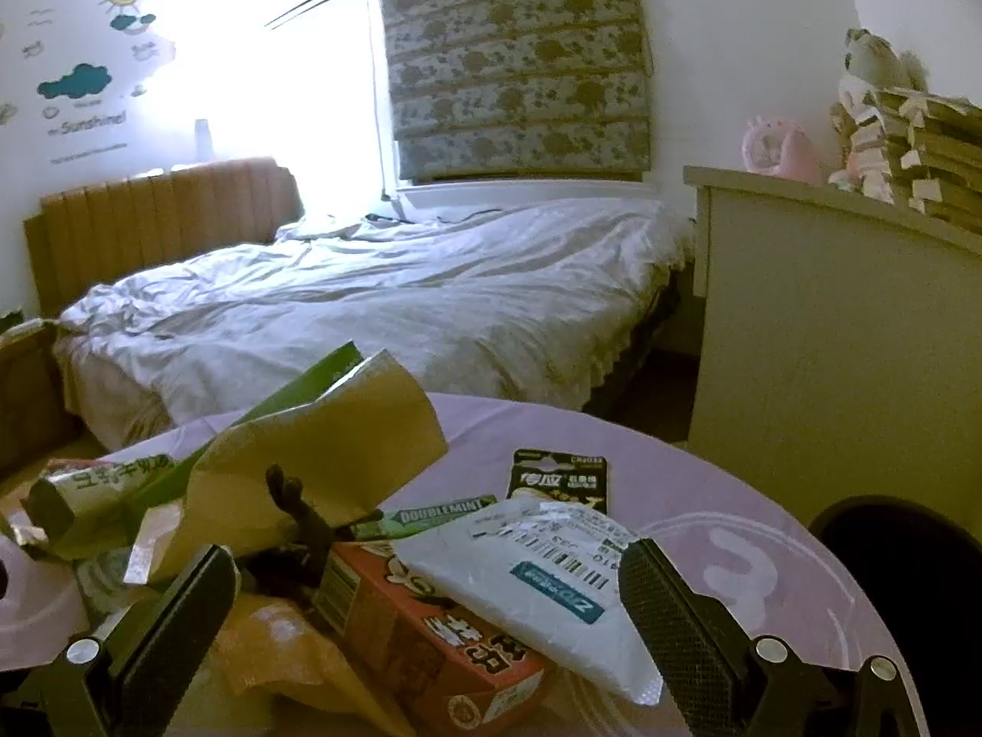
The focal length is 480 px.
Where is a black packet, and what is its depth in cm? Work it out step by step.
Position in the image: (560, 482)
Endpoints: (510, 469), (606, 486)
Size in pixels = √((606 - 510)² + (486 - 469)²) = 97 px
True size ≈ 6.0 cm
Distance = focal length · true size / size in pixels = 480 · 6.0 / 97 = 29.7 cm
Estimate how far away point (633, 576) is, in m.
0.094
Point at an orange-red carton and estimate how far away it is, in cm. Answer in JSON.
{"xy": [441, 648], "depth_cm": 13.3}
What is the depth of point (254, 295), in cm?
148.5
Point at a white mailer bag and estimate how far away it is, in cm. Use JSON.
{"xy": [549, 586], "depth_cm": 15.4}
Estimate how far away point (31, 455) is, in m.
1.470
